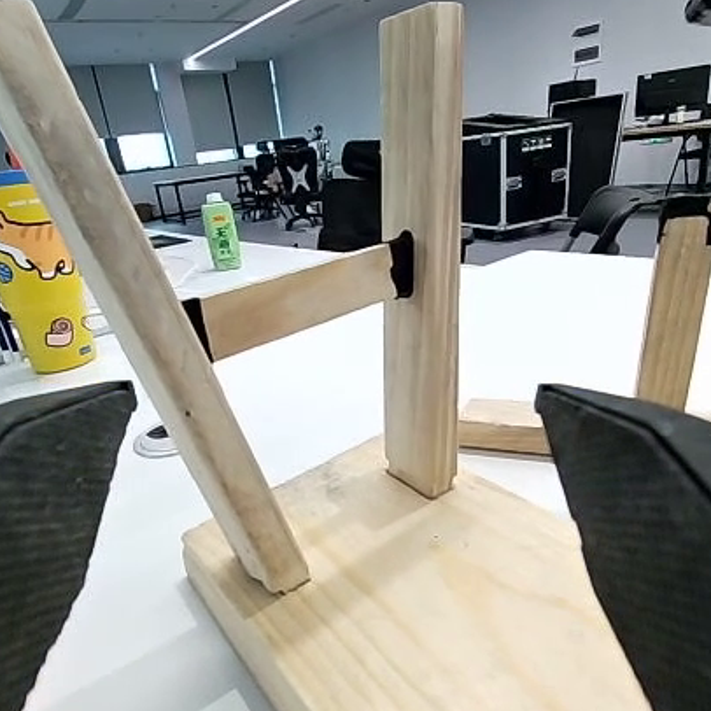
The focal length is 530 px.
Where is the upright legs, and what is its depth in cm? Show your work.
Location: (422, 246)
Edge pixels: (422, 6), (422, 494)
Span in pixels = 494 - 6 = 488 px
Real span: about 21.4 cm
Depth = focal length * real span / span in pixels = 530 * 21.4 / 488 = 23.2 cm
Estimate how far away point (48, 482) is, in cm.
7.2
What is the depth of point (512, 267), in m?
0.74
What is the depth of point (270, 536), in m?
0.20
